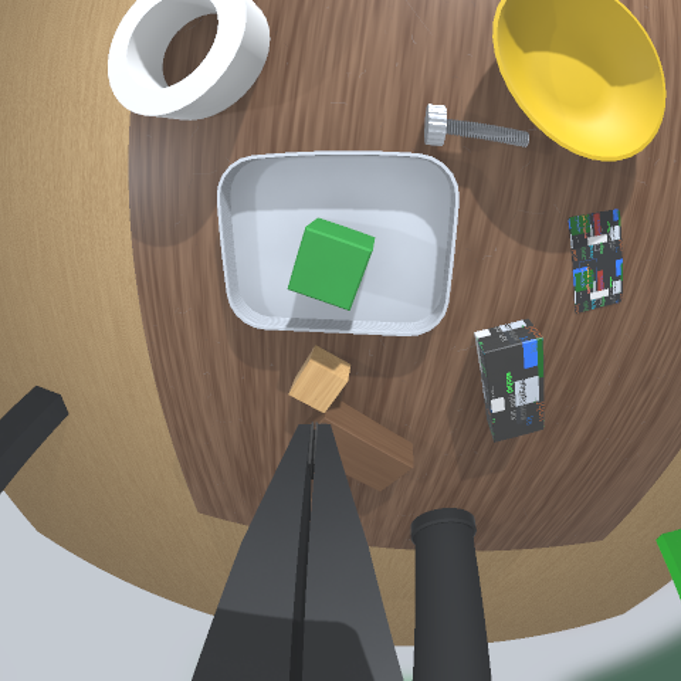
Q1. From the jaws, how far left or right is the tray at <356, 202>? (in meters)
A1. 0.022 m to the right

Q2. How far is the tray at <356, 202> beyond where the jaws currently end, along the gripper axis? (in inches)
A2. 6.3 in

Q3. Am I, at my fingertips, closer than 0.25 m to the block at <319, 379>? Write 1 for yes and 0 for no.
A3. 1

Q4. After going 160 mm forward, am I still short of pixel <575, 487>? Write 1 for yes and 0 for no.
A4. 0

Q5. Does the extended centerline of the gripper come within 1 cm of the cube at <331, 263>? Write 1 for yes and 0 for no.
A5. 0

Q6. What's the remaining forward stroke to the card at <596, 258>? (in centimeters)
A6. 13.7 cm

